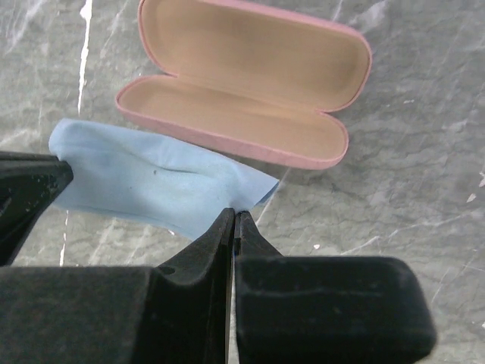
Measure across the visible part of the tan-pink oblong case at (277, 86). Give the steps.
True size ≈ 15.5 cm
Edges: (148, 54), (348, 104)
Size in pixels = √((348 − 148)² + (104 − 54)²) = 206 px
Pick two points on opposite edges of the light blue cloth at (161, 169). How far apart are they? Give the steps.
True size ≈ 4.9 cm
Edges: (148, 223), (169, 137)
Size in pixels = √((169 − 148)² + (223 − 137)²) = 89 px
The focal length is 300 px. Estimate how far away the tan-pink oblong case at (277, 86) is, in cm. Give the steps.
Distance from the camera = focal length × true size / size in pixels = 300 × 15.5 / 206 = 22.6 cm
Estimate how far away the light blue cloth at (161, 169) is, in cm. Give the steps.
Distance from the camera = focal length × true size / size in pixels = 300 × 4.9 / 89 = 16.5 cm
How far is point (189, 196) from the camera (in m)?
0.15
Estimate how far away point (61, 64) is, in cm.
25.2
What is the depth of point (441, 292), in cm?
22.0
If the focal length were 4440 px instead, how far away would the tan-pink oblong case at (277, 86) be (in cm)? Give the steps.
Distance from the camera = focal length × true size / size in pixels = 4440 × 15.5 / 206 = 334.1 cm
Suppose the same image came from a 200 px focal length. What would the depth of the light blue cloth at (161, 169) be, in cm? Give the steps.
Distance from the camera = focal length × true size / size in pixels = 200 × 4.9 / 89 = 11.0 cm
